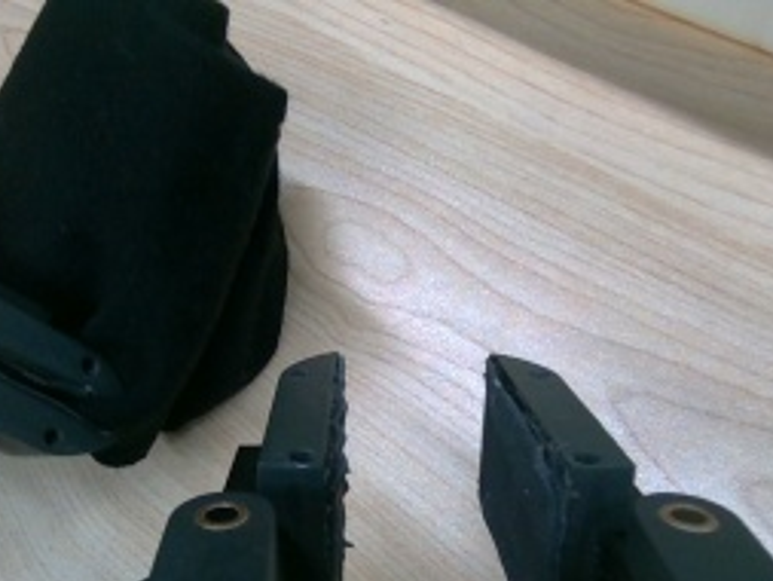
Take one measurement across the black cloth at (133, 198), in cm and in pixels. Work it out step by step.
Actual size: about 7.7 cm
Edges: (21, 50), (261, 367)
Apparent size = sqrt((261 - 21)^2 + (367 - 50)^2) = 398 px
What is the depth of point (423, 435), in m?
0.142
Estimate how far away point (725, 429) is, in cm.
12.9
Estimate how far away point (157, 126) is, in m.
0.114
